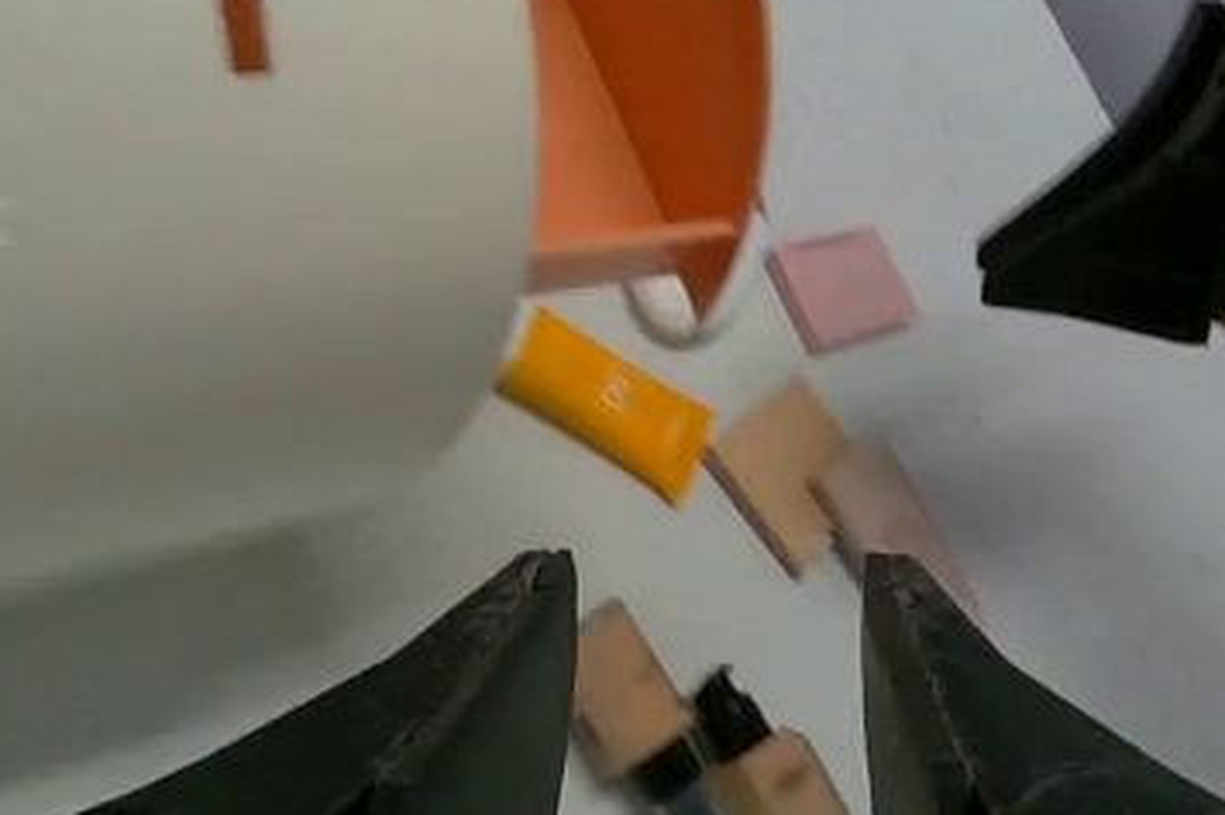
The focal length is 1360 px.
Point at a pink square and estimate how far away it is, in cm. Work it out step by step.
Location: (837, 280)
Opposite edges: (826, 235), (857, 340)
Apparent span = sqrt((857 - 826)^2 + (340 - 235)^2) = 109 px
Physical span: about 5.4 cm
Depth = focal length * physical span / apparent span = 1360 * 5.4 / 109 = 67.4 cm
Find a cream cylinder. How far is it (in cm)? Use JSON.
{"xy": [56, 294], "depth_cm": 21.9}
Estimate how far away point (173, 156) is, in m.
0.222
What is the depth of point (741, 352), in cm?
59.8
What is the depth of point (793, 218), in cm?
65.1
